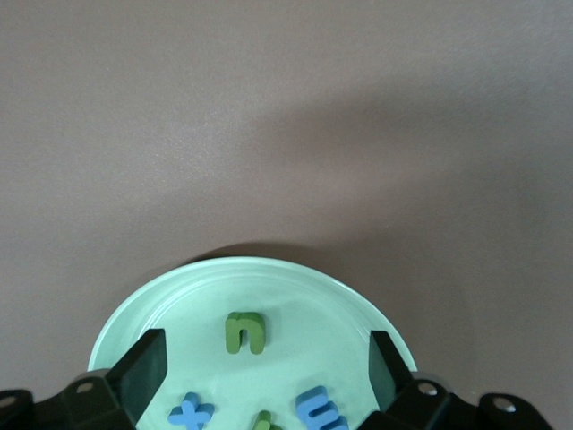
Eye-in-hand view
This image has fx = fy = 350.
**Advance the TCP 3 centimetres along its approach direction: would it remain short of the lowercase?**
yes

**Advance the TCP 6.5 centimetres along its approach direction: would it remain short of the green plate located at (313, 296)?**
no

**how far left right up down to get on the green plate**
right 2.5 centimetres / up 1.2 centimetres

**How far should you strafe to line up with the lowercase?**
left 1.7 centimetres

